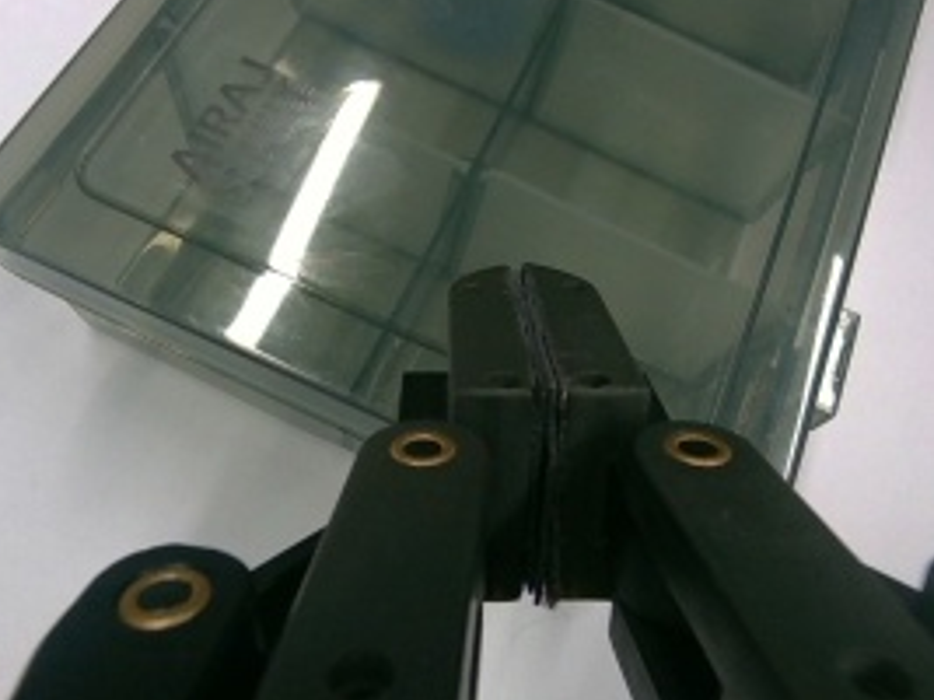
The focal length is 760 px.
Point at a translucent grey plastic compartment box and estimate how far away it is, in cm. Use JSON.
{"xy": [341, 50], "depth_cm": 19.0}
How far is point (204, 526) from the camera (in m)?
0.15
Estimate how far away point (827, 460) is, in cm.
17.5
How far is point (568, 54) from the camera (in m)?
0.17
